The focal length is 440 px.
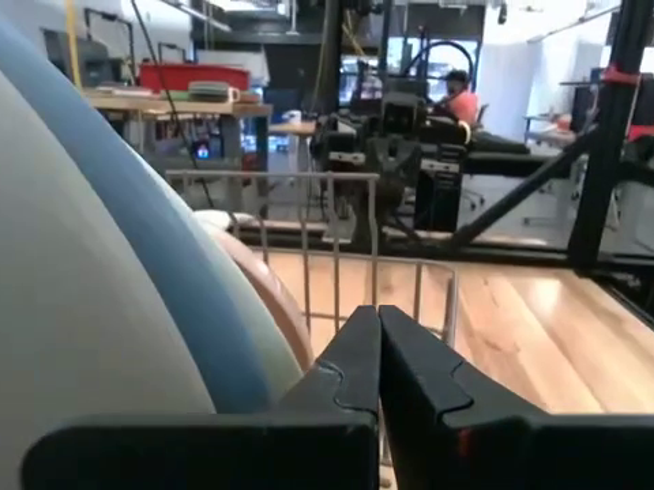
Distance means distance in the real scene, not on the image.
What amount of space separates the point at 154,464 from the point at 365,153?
570 millimetres

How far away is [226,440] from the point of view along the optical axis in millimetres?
35

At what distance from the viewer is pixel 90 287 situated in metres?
0.07

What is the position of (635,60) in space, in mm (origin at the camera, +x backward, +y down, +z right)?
(-632, -273, 456)

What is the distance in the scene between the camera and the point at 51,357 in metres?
0.07

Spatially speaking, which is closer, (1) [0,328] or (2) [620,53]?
(1) [0,328]

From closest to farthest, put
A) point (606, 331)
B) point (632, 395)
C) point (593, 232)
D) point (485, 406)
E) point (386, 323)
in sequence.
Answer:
point (485, 406) → point (386, 323) → point (632, 395) → point (606, 331) → point (593, 232)

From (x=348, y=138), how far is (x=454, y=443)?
0.56 meters

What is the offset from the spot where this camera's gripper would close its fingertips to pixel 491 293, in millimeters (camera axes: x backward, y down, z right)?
(-492, 47, 213)

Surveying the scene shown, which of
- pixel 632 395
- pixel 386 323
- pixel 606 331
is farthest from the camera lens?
pixel 606 331

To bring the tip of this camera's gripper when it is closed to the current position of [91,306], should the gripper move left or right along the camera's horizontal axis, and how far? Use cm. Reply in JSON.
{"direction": "left", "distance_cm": 4.9}

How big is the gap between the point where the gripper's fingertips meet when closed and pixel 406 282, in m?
0.54

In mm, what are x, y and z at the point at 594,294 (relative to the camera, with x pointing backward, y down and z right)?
(-605, 70, 378)

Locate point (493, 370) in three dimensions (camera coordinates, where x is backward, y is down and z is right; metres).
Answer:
(-0.420, 0.122, 0.162)

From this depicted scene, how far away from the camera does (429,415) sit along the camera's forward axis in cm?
6.5

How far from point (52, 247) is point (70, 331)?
1.3cm

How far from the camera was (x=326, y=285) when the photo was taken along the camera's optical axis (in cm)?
61.0

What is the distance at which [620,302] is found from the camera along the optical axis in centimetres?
57.7

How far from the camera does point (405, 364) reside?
0.249ft

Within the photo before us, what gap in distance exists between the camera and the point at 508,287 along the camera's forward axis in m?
0.62

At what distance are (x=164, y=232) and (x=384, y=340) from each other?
0.05m

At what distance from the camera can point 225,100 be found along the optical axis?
226.8cm

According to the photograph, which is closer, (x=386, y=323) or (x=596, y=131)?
(x=386, y=323)

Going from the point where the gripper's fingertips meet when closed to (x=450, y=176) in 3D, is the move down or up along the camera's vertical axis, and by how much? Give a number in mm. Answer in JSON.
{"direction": "up", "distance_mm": 112}

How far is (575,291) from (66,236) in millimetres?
672

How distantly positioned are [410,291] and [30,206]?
564 millimetres

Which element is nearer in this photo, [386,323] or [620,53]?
[386,323]
